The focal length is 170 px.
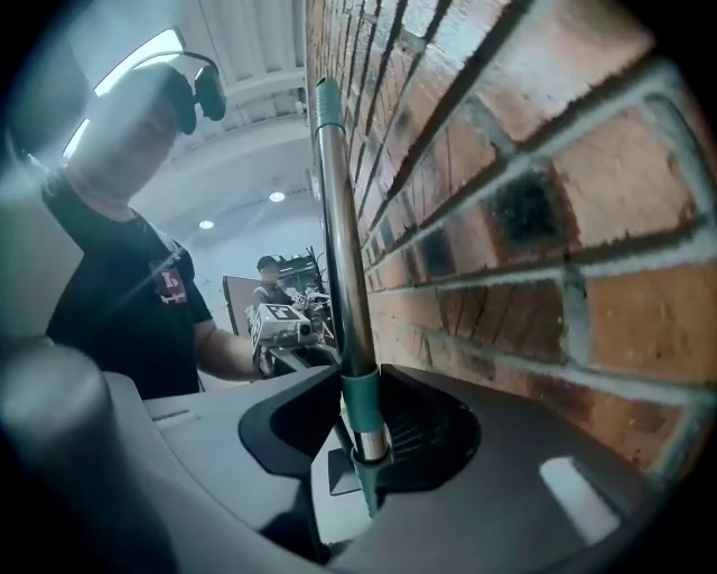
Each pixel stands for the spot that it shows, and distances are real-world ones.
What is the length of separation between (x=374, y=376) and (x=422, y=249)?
137mm

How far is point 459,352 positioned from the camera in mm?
149

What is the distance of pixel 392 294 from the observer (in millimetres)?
308

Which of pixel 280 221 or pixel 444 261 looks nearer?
pixel 444 261

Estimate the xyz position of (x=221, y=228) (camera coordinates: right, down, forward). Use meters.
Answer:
(-3.977, -1.617, 3.938)

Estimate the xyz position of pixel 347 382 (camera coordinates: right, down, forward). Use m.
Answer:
(-0.007, 0.061, 0.096)

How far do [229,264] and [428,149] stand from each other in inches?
210.78

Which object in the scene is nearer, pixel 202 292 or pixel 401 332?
pixel 401 332

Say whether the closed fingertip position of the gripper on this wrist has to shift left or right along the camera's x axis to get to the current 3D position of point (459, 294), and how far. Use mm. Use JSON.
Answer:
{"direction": "right", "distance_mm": 94}

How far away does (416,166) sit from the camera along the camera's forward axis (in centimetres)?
14.1

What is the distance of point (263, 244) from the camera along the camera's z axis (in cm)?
418.2

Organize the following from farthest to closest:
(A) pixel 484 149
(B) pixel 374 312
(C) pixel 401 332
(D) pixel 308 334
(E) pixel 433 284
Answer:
(B) pixel 374 312, (C) pixel 401 332, (D) pixel 308 334, (E) pixel 433 284, (A) pixel 484 149

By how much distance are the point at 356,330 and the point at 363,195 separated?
301 mm

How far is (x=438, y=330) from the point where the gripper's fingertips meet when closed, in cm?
12.4

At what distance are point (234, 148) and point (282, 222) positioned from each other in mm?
3385

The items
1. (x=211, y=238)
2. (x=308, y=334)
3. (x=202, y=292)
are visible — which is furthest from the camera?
(x=211, y=238)

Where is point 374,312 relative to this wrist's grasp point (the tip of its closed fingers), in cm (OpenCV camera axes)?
(5.2, 3.2, 40.3)

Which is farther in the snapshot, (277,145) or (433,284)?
(277,145)

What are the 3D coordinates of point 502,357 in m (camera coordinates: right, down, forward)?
(0.106, 0.054, 0.098)

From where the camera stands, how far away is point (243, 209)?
403.5 centimetres

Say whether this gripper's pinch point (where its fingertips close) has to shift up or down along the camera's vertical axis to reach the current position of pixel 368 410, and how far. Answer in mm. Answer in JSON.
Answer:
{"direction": "down", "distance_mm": 30}

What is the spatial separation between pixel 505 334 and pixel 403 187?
17.4 centimetres

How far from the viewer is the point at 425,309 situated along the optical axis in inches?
8.03

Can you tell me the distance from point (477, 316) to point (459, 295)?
0.97 inches

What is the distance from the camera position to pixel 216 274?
3.846 meters

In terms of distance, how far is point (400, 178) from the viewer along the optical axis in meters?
0.174

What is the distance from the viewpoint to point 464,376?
5.75 inches
